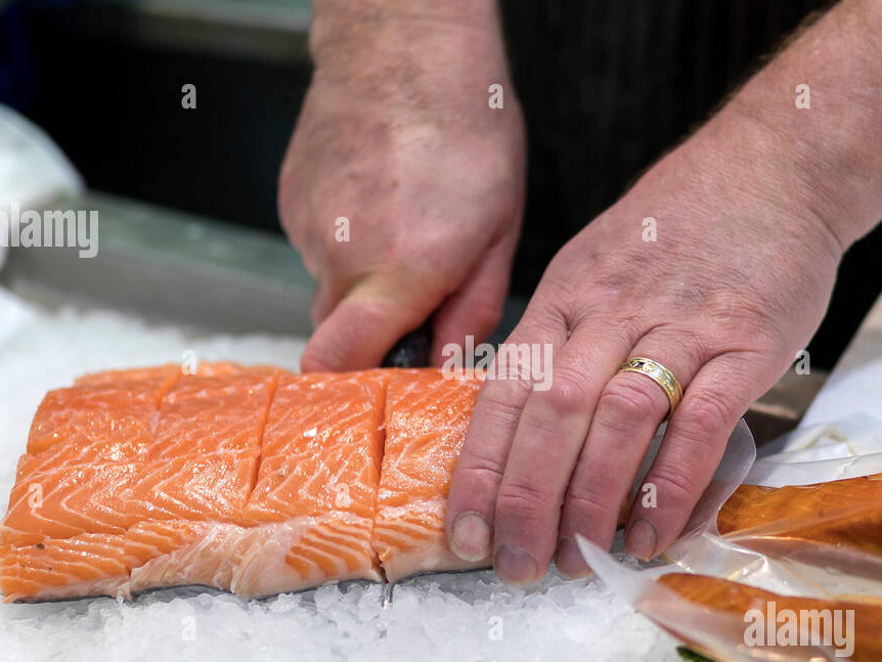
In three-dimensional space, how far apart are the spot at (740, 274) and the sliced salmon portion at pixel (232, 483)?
23.3cm
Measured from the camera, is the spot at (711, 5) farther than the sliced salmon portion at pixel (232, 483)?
yes
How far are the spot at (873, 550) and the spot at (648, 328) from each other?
12.8cm
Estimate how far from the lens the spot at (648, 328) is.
62.0cm
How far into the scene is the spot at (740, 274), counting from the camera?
62.7cm
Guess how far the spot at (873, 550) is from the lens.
58.9cm
